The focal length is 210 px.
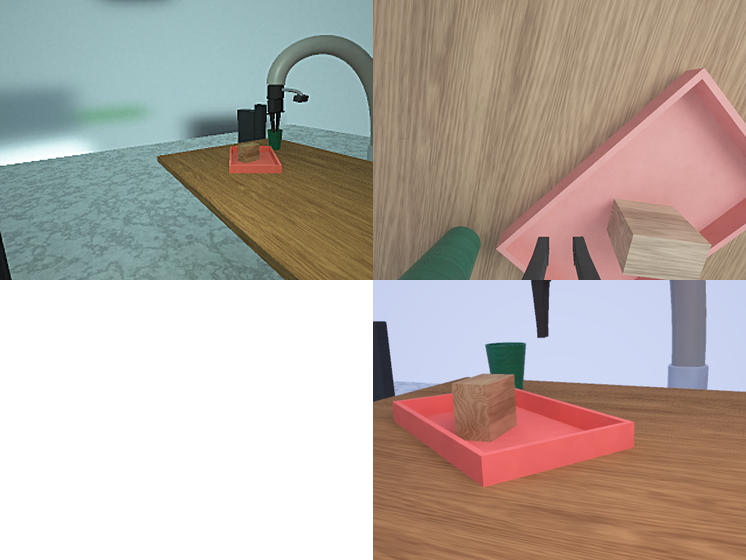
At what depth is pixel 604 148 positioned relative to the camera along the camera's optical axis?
24.0 cm

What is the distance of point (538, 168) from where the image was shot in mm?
260

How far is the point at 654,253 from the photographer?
0.205 m

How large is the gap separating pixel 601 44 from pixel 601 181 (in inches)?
6.34

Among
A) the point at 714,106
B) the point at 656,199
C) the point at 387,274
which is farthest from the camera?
the point at 387,274

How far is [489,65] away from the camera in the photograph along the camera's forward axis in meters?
0.232

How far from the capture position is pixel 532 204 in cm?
27.1

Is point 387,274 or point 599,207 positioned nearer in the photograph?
point 599,207

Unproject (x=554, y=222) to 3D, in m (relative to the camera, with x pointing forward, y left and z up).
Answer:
(0.274, 0.007, -0.109)

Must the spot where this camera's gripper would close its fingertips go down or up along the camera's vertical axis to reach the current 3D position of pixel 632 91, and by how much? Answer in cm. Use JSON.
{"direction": "up", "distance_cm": 13.1}

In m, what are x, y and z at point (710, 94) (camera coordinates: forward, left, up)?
(0.218, -0.158, 0.048)

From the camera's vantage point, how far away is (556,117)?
246mm

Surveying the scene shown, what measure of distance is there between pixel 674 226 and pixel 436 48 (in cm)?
32.4

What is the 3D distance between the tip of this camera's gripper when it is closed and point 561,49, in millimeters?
191

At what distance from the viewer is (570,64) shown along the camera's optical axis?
0.233m

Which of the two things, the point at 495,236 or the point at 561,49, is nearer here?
the point at 561,49

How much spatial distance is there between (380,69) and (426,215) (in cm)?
18.5

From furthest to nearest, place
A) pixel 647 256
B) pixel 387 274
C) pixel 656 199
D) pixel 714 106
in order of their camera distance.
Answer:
1. pixel 387 274
2. pixel 656 199
3. pixel 714 106
4. pixel 647 256

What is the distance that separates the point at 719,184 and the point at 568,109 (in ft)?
0.709

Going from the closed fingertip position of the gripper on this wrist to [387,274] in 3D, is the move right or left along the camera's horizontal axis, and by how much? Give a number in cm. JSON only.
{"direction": "left", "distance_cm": 24.4}

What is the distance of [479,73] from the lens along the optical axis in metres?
0.234

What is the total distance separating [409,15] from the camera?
0.220 m

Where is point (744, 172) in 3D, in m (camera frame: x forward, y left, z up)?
(0.262, -0.234, -0.041)

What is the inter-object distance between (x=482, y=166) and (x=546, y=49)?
6.20 inches

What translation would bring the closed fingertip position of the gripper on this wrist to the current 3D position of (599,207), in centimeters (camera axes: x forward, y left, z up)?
(11.9, -5.1, -1.3)

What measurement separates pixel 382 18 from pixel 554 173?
25.2cm
